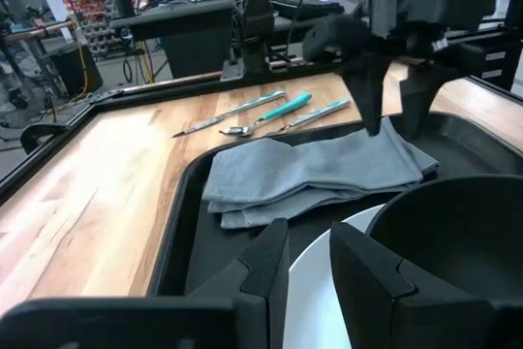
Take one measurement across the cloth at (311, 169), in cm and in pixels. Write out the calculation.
True span ≈ 24.1 cm
Edge pixels: (203, 196), (414, 145)
Span in pixels = sqrt((414 - 203)^2 + (196 - 145)^2) = 217 px
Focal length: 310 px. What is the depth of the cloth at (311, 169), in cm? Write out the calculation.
Distance = focal length * true span / span in pixels = 310 * 24.1 / 217 = 34.4 cm
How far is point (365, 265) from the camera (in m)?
0.070
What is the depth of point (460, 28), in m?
0.262
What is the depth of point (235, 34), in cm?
64.6
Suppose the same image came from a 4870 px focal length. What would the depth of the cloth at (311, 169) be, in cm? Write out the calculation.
Distance = focal length * true span / span in pixels = 4870 * 24.1 / 217 = 540.9 cm
